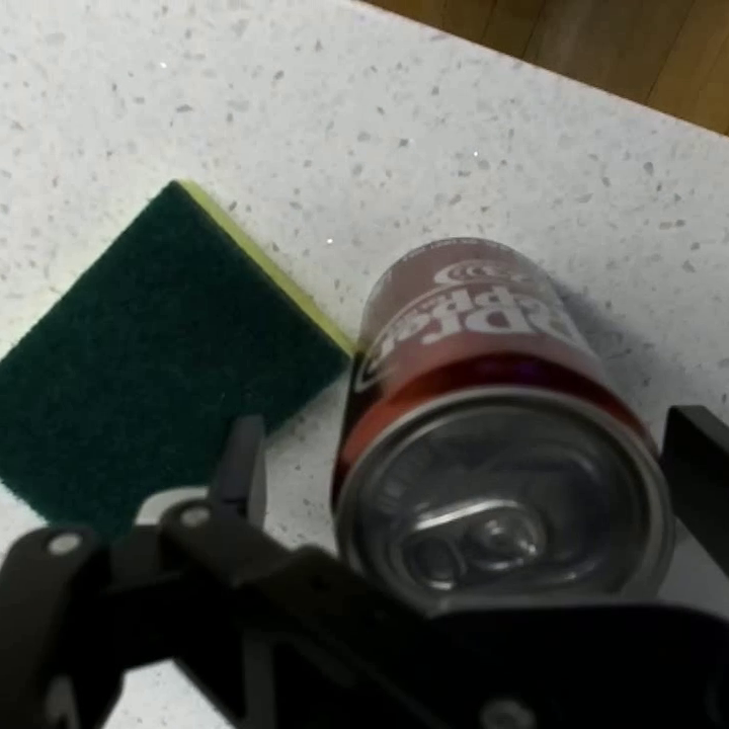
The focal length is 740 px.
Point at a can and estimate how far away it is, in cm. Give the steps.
Position in the image: (500, 492)
Edges: (342, 433), (630, 410)
Size in the image = √((630 − 342)² + (433 − 410)²) = 289 px
Actual size ≈ 5.1 cm
Depth = focal length × actual size / size in the image = 740 × 5.1 / 289 = 13.1 cm
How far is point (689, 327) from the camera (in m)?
0.210
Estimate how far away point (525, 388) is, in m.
0.124
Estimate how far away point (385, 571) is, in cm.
13.6
